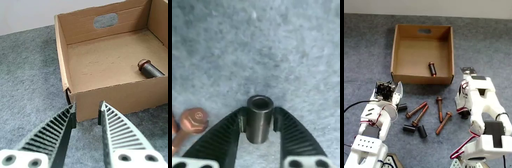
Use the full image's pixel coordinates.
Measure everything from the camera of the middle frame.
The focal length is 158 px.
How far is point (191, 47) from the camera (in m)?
0.093
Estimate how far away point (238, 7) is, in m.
0.080
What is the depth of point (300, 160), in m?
0.073
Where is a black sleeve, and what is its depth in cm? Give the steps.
Pixel: (258, 119)
Edge pixels: (246, 118), (271, 120)
Size in pixels = √((271 − 246)² + (120 − 118)²) = 25 px
Physical size ≈ 1.8 cm
Depth = focal length × physical size / size in pixels = 158 × 1.8 / 25 = 11.4 cm
